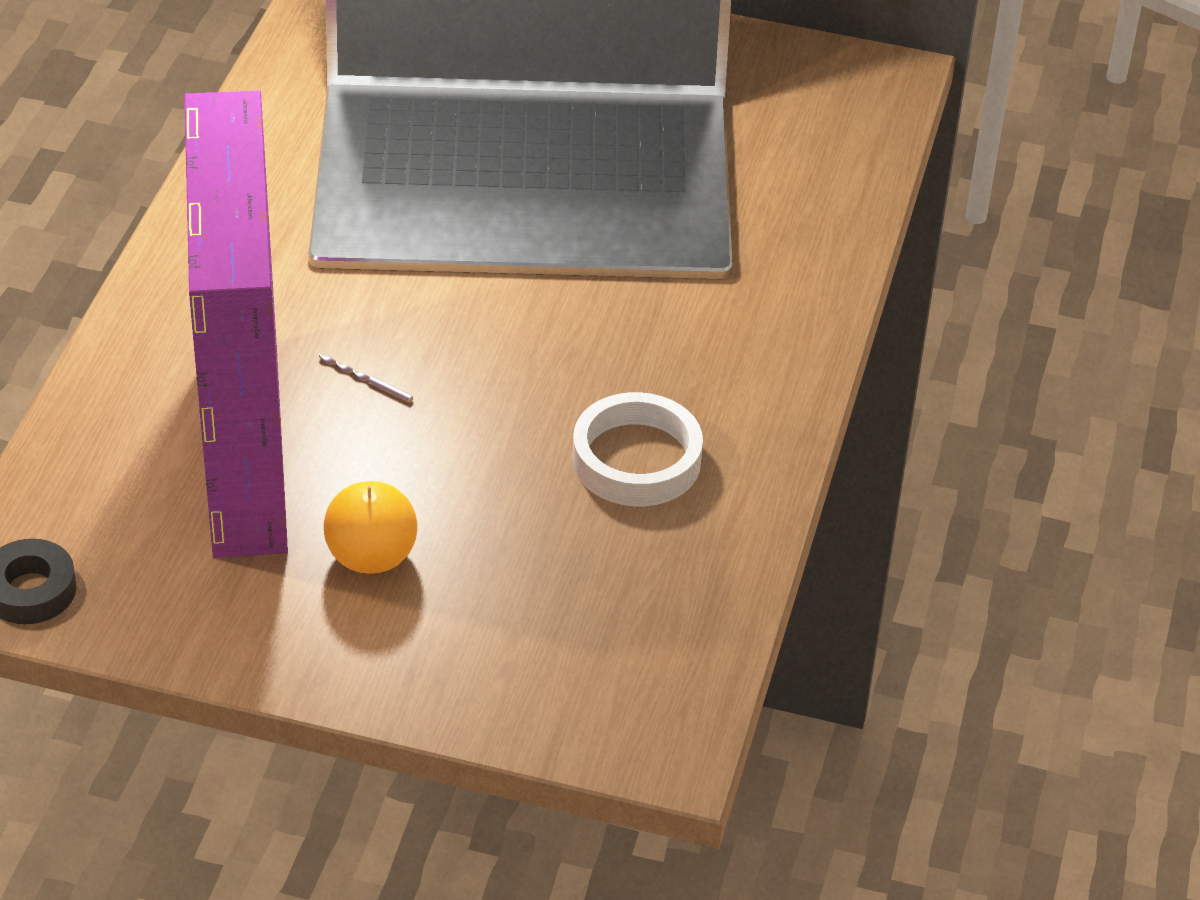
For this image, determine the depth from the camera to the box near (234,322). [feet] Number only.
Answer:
6.3
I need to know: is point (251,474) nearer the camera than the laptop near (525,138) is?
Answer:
Yep
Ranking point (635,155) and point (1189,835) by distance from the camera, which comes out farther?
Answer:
point (1189,835)
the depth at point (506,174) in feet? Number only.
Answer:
7.8
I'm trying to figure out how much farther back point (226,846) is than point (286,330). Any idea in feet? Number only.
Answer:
2.6
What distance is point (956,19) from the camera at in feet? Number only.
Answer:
8.2
